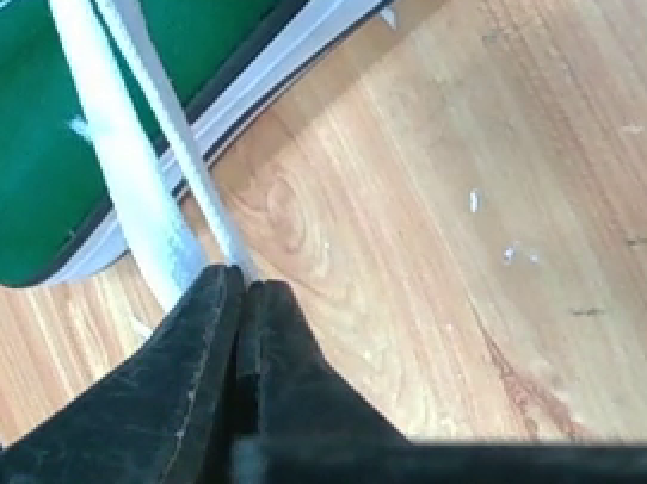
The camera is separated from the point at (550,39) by 16.1 cm.
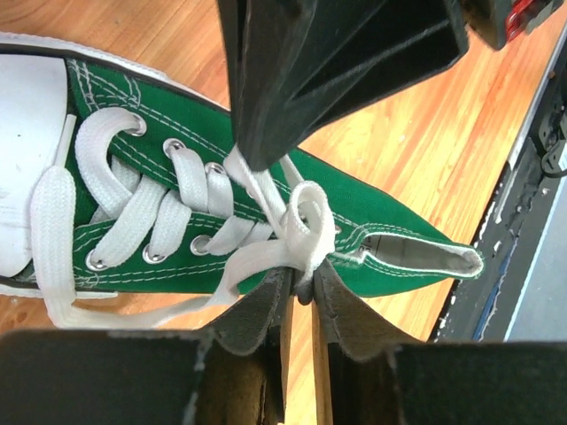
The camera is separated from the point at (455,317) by 34.1 cm.
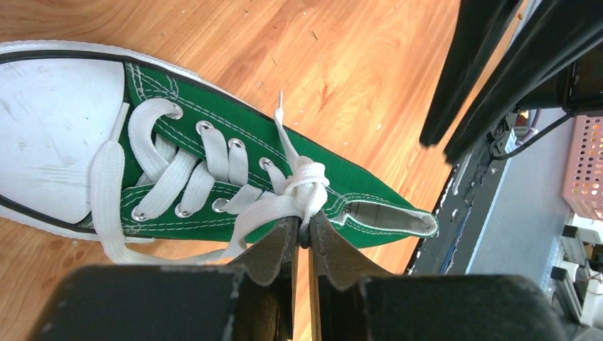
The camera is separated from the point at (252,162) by 15.7 cm.
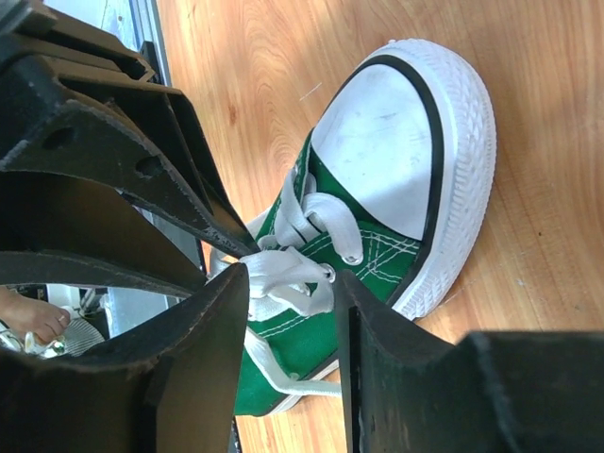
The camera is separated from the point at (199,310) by 10.1 cm.
